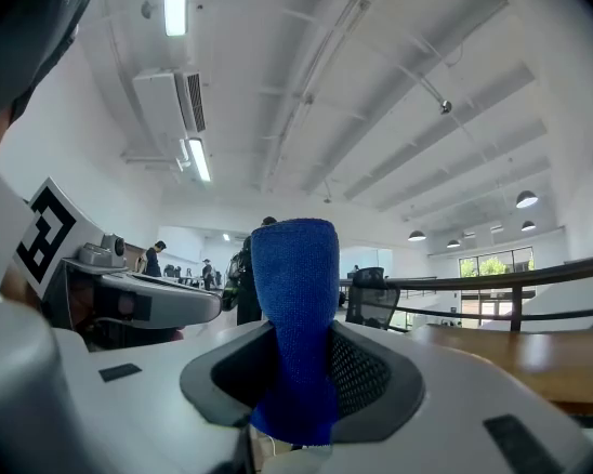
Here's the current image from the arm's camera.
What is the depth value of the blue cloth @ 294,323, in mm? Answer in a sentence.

From the viewpoint of this photo, the blue cloth @ 294,323 is 84 millimetres away.

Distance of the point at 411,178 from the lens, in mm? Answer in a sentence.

Looking through the camera, the point at 411,178 is about 3683 millimetres away.

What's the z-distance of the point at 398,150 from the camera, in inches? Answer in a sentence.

The point at 398,150 is at a depth of 119 inches.

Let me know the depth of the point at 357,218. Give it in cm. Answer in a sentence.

Along the camera's viewing axis, the point at 357,218 is 523 centimetres out.

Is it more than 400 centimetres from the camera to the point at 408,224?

yes

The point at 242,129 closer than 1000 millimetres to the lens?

no

